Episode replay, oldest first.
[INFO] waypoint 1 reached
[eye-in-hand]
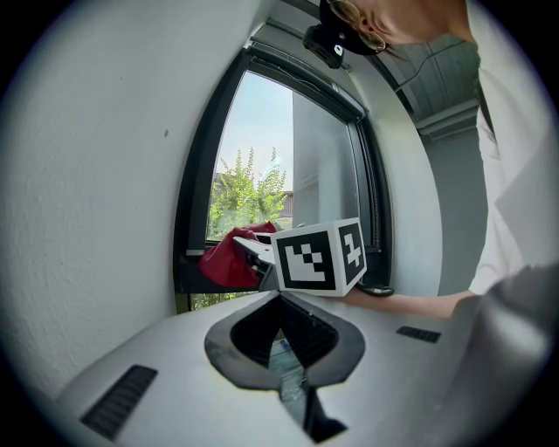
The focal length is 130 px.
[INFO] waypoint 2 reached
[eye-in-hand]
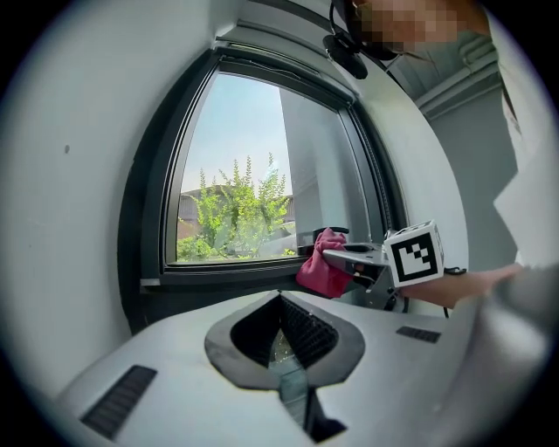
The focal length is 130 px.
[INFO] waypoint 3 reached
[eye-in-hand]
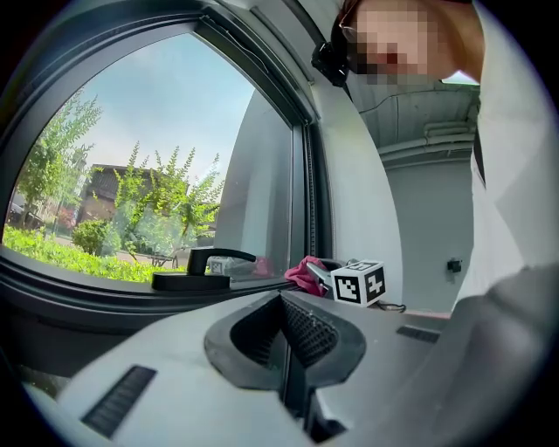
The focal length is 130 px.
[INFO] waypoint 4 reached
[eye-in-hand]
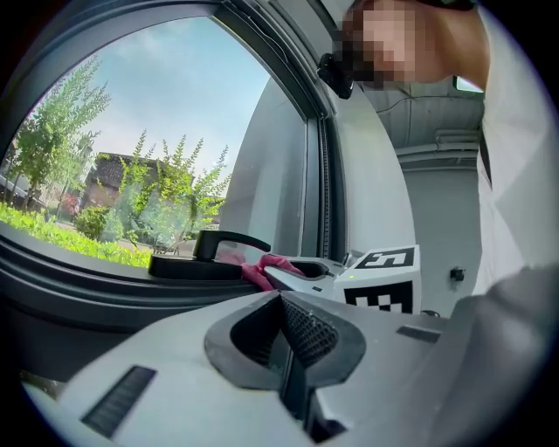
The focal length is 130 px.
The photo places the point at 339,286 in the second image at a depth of 22.7 centimeters.
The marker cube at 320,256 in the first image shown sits 10.3 centimeters from the camera.
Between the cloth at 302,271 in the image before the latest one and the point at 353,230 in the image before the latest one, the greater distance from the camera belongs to the point at 353,230 in the image before the latest one.
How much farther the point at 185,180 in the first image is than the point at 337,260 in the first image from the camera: 9.6 centimeters.
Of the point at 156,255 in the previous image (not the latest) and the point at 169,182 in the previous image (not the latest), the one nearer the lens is the point at 156,255 in the previous image (not the latest).
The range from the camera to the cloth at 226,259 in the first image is 21.0 centimeters.
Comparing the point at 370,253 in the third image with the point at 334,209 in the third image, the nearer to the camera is the point at 370,253 in the third image.
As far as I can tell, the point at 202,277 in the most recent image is 13.3 centimeters from the camera.
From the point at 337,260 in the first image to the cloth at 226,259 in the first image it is 17.6 centimeters.
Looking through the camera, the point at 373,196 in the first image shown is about 53.5 centimeters away.
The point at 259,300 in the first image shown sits 8.9 centimeters from the camera.
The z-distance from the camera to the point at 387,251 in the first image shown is 49.0 centimeters.
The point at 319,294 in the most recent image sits 12.5 centimeters from the camera.
